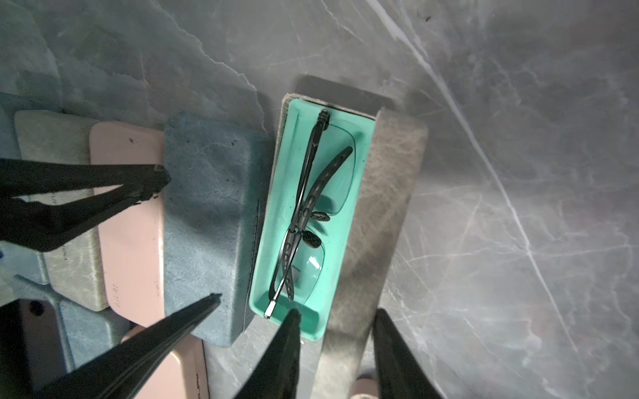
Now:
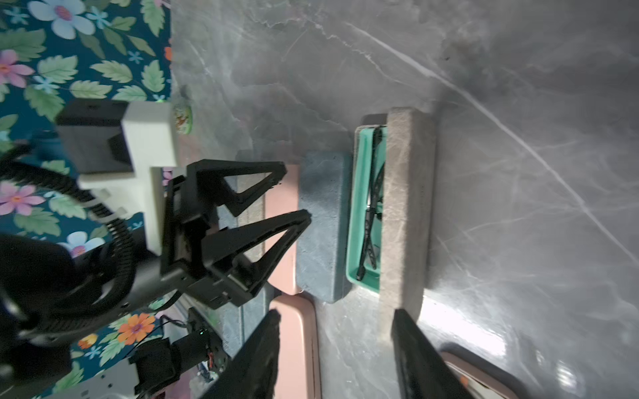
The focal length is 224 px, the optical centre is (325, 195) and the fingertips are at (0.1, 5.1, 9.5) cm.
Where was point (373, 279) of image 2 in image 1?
[287, 310]
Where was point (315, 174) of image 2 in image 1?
[195, 163]
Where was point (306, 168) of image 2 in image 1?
[177, 148]
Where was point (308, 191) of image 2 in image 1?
[182, 190]
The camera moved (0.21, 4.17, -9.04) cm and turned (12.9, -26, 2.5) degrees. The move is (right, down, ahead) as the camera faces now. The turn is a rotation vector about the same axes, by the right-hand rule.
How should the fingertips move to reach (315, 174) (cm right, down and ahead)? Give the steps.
Match in image 1: (195, 163)
Lens distortion: small
Without the rotation = (195, 163) rotated by (-12.9, 26, -2.5) degrees = (309, 218)
Parallax in y = 218 - 174 = 44 px
Pixels from centre = 218 - 195 = 23 px
Depth = (focal length * move down - pixels from centre * move ahead) / parallax = (224 * 4.17 - 23 * (-9.04)) / 44 = (934.08 - (-207.92)) / 44 = 1142 / 44 = 26.0 cm
Right of the camera ≈ -1.3 cm
Down from the camera ≈ -2.3 cm
From the fingertips = (right, down, depth) - fingertips = (-1.3, -2.3, 26.0) - (0.1, 5.1, 9.5) = (-1.4, -7.4, 16.5) cm
Would closing now pinch that exact spot? no
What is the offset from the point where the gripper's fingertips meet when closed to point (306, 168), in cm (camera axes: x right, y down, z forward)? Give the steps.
Match in image 1: (177, 148)
Lens distortion: small
Without the rotation = (177, 148) rotated by (-12.9, 26, -2.5) degrees = (297, 207)
Parallax in y = 207 - 168 = 39 px
Pixels from centre = 207 - 195 = 12 px
Depth = (focal length * move down - pixels from centre * move ahead) / parallax = (224 * 4.17 - 12 * (-9.04)) / 39 = (934.08 - (-108.48)) / 39 = 1042.56 / 39 = 26.7 cm
Right of the camera ≈ -2.3 cm
Down from the camera ≈ -3.0 cm
From the fingertips = (right, down, depth) - fingertips = (-2.3, -3.0, 26.7) - (0.1, 5.1, 9.5) = (-2.4, -8.1, 17.2) cm
Would closing now pinch that exact spot? no
